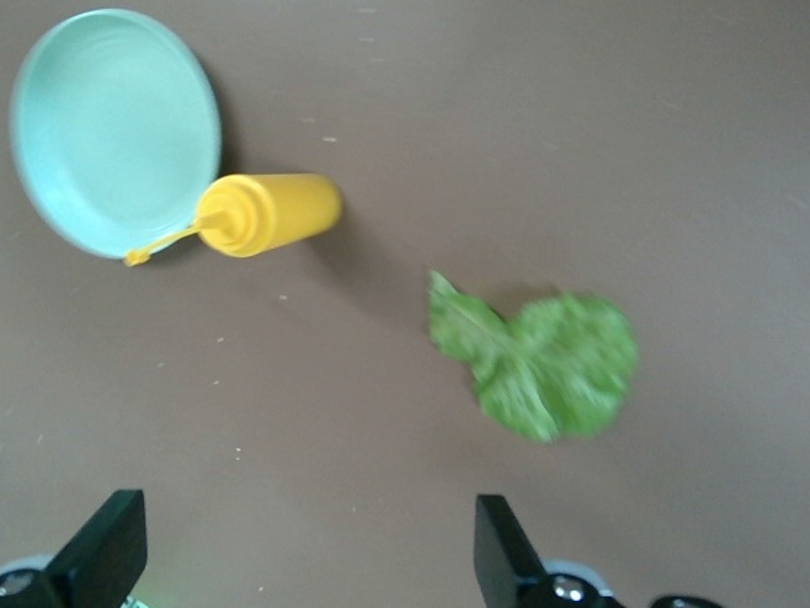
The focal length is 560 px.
Query: from the fingertips, is the mint-green plate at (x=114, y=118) under 60 cm away
Answer yes or no.
Result: yes
